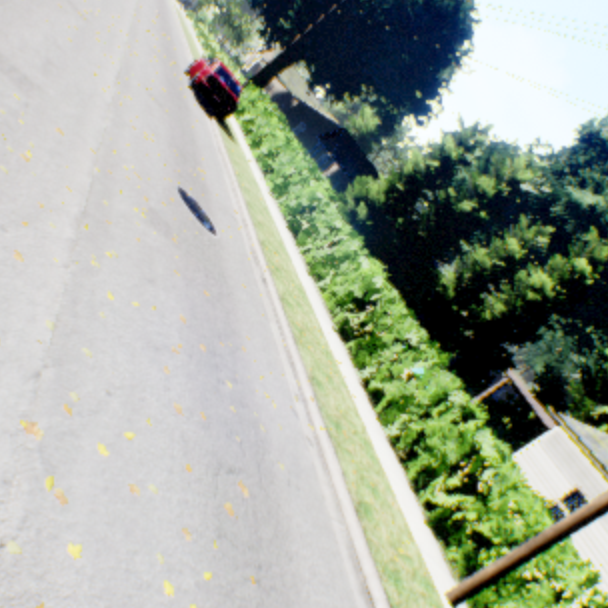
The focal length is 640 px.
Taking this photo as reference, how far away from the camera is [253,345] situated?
9107 millimetres

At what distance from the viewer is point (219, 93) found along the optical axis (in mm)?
24386

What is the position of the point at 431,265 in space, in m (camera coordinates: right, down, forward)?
(10.94, -3.55, 56.46)

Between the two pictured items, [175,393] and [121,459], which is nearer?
[121,459]

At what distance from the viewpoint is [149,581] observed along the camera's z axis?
151 inches

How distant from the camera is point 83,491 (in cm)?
382

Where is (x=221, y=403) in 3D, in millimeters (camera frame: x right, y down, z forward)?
(-877, 1009, 6638)

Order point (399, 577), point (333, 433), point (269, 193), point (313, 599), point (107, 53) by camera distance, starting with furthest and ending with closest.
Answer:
1. point (269, 193)
2. point (107, 53)
3. point (333, 433)
4. point (399, 577)
5. point (313, 599)

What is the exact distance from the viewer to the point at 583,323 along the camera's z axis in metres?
72.6

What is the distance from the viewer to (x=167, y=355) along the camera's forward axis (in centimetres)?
620

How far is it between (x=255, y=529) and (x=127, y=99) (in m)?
9.93

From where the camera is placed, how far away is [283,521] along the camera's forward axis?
6.12 meters

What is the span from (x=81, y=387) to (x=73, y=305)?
934 millimetres

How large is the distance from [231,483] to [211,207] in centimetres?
827

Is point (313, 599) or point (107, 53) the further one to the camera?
point (107, 53)

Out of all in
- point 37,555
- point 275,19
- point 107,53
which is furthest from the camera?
point 275,19

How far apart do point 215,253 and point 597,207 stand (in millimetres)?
49933

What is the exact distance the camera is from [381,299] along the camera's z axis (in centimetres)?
1597

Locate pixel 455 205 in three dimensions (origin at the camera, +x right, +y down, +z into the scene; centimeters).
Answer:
(1025, -691, 4431)

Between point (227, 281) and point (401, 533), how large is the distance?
4499 mm

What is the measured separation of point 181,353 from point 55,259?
5.55 feet

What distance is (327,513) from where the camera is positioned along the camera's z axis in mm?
7341

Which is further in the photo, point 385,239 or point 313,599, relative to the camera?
point 385,239
